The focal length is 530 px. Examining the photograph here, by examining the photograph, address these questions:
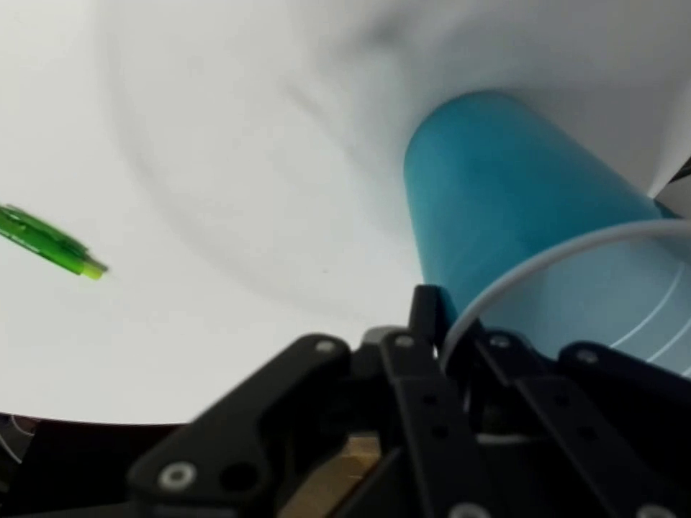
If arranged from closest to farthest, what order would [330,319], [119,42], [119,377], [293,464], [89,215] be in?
[293,464] < [119,42] < [89,215] < [330,319] < [119,377]

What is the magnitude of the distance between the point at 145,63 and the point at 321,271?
0.13 m

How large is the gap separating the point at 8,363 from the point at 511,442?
323 mm

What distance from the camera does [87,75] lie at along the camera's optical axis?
201 millimetres

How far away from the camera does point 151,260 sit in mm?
264

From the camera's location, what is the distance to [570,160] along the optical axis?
0.528 feet

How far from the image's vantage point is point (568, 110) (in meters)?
0.22

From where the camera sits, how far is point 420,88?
0.685 ft

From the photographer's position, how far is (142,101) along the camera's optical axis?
20.9cm

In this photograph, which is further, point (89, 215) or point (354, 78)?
point (89, 215)

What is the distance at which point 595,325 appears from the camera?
0.19 m

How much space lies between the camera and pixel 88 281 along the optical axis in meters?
0.27

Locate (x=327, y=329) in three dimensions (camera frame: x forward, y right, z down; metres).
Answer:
(0.304, -0.010, 0.041)

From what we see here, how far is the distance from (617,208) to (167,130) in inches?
6.67

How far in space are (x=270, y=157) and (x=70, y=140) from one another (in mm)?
83

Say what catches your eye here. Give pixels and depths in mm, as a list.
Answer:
- cup [510, 188]: 156 mm

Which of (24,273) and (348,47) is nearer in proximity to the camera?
(348,47)

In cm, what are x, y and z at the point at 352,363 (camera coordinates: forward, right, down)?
(11.9, 0.1, 2.4)
